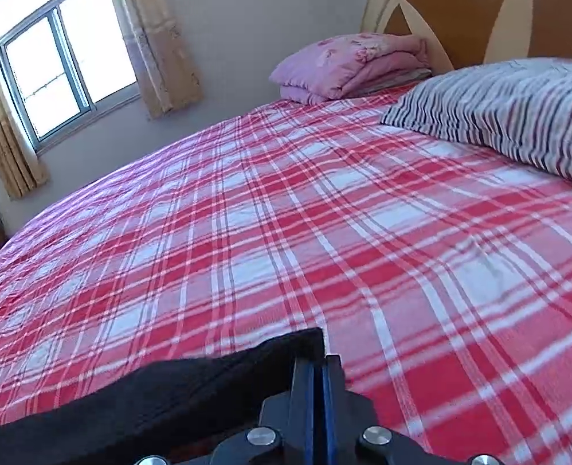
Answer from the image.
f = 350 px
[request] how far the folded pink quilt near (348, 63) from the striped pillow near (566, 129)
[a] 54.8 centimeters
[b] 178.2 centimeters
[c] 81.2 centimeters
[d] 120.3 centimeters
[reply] c
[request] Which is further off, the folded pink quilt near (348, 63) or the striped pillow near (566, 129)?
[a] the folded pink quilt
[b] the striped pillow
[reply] a
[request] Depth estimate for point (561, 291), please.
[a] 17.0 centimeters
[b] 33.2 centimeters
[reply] a
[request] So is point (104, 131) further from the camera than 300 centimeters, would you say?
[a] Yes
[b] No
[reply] b
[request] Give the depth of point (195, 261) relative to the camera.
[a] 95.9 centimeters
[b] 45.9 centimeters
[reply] b
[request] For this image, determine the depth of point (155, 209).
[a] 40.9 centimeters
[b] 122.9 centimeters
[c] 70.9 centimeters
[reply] c
